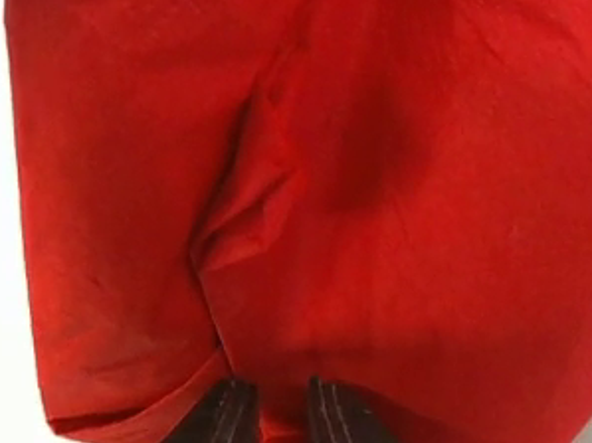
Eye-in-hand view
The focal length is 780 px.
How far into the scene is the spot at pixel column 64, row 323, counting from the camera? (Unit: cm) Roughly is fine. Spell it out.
twelve centimetres

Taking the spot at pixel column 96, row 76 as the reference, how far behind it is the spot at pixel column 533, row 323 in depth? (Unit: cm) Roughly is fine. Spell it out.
three centimetres

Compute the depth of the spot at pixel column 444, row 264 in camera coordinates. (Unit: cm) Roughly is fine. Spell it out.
twelve centimetres

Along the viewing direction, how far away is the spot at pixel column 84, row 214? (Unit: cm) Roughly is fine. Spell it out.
ten centimetres

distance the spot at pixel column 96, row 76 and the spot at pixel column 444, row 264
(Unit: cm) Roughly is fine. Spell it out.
six centimetres

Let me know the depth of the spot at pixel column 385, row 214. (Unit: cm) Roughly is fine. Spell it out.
thirteen centimetres

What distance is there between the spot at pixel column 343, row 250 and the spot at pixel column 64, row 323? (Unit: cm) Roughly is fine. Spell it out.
five centimetres

